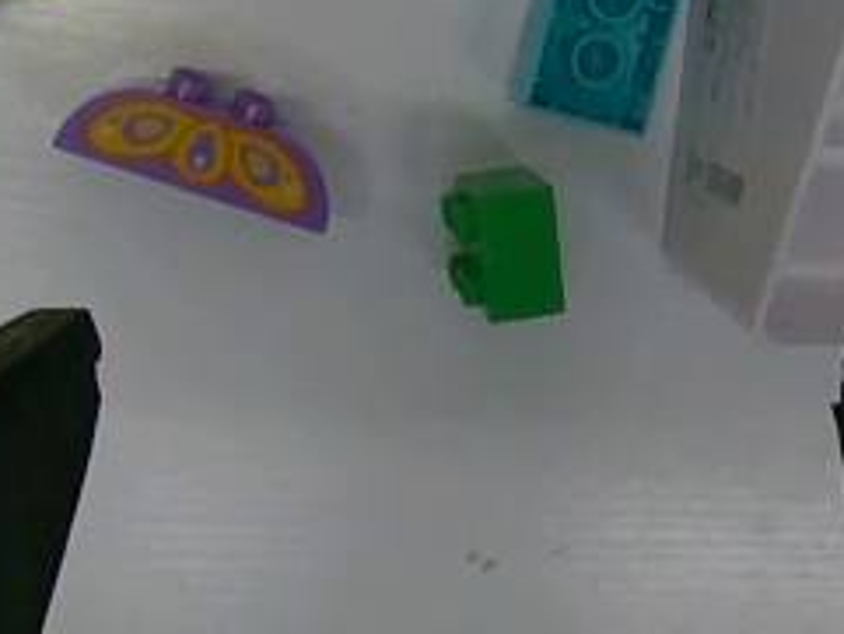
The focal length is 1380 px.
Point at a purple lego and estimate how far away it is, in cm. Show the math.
Location: (208, 148)
Endpoints: (94, 99), (323, 175)
Apparent span = √((323 - 94)² + (175 - 99)²) = 241 px
Actual span ≈ 5.3 cm
Depth = focal length × actual span / apparent span = 1380 × 5.3 / 241 = 30.3 cm
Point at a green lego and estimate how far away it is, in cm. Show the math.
Location: (502, 271)
Endpoints: (494, 168), (512, 321)
Apparent span = √((512 - 494)² + (321 - 168)²) = 154 px
Actual span ≈ 3.7 cm
Depth = focal length × actual span / apparent span = 1380 × 3.7 / 154 = 33.2 cm
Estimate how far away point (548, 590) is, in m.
0.379
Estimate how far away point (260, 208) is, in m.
0.313
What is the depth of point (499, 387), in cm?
36.5
